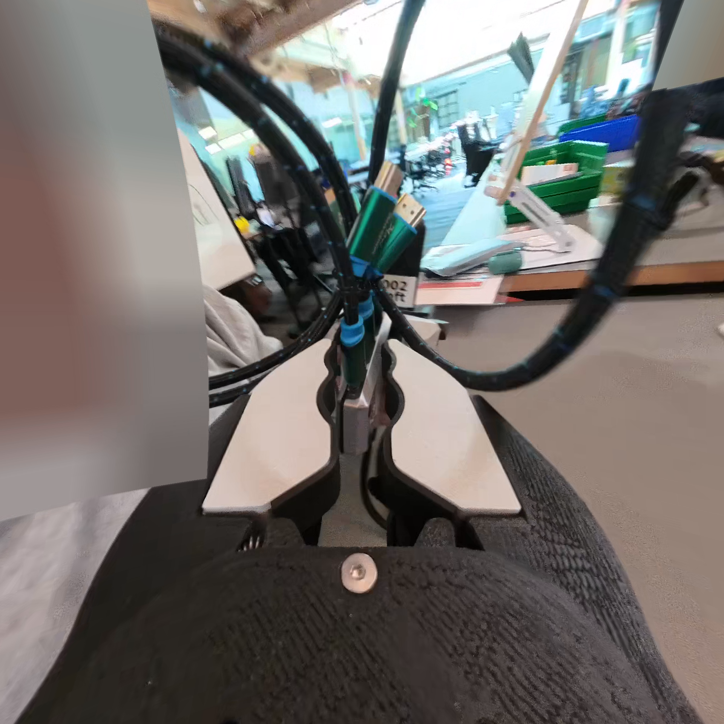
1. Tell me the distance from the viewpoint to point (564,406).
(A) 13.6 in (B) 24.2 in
(A)
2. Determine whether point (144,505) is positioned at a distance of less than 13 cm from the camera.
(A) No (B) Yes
(B)
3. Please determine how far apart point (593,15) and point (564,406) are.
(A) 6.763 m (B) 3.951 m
(A)
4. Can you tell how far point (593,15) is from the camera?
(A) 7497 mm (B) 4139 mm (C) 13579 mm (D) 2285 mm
(B)
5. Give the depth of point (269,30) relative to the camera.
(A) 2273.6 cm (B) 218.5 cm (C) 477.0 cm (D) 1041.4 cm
(C)
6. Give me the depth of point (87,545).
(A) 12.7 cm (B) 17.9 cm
(B)
